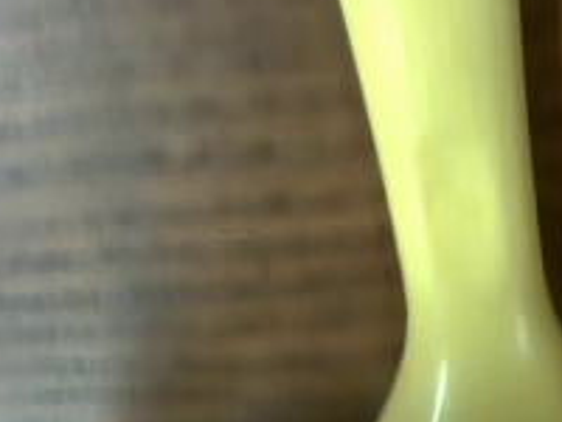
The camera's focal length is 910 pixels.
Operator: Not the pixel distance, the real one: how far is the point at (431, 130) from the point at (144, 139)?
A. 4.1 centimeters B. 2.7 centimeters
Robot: B. 2.7 centimeters
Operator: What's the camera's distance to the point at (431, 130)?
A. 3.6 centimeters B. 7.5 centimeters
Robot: B. 7.5 centimeters
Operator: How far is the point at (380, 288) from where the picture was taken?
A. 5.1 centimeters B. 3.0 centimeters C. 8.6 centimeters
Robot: C. 8.6 centimeters
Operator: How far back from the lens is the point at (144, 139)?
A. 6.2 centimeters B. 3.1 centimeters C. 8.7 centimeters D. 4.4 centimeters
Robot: C. 8.7 centimeters
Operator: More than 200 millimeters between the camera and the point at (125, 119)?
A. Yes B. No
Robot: B. No
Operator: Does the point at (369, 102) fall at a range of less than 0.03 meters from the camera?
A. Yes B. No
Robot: B. No
